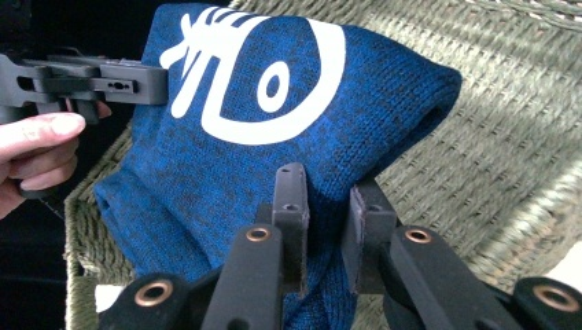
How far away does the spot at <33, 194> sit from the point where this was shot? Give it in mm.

Approx. 216 mm

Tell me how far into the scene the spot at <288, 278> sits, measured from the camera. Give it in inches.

Approx. 3.0 in

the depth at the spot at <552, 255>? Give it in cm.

Approx. 13.5 cm

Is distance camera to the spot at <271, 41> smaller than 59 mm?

No

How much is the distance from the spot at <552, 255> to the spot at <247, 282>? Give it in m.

Approx. 0.152 m

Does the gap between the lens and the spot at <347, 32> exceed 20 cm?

No

